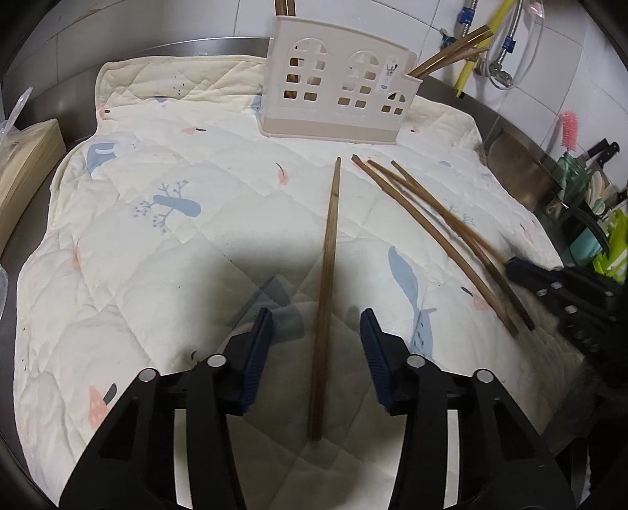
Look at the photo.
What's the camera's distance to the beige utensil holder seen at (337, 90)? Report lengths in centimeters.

22.2 cm

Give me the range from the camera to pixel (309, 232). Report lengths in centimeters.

17.3 cm

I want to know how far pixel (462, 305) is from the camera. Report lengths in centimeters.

15.8 cm

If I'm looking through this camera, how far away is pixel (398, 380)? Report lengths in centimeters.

7.2 cm

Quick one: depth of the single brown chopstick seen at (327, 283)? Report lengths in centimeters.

14.9 cm

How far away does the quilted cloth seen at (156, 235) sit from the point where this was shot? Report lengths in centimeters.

14.2 cm

